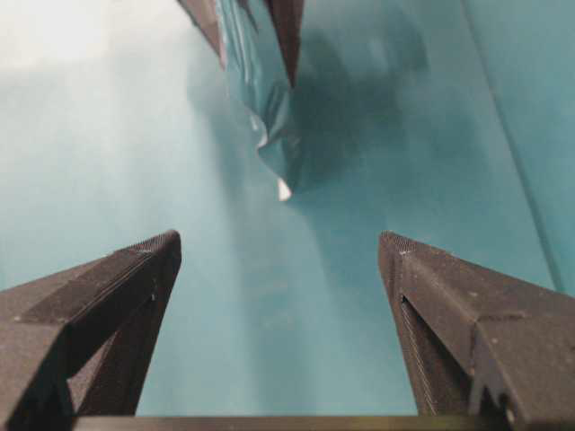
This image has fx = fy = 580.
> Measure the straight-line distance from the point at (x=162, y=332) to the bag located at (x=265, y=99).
roughly 17.9 centimeters
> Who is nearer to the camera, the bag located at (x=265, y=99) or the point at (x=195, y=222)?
The closer one is the bag located at (x=265, y=99).
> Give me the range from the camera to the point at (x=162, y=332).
Its depth is about 36.3 centimeters.
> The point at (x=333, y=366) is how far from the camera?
Its depth is about 34.8 centimeters.
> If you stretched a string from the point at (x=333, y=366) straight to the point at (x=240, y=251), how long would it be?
About 9.1 centimeters.
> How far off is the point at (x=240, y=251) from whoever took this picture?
Somewhere near 36.9 centimeters.
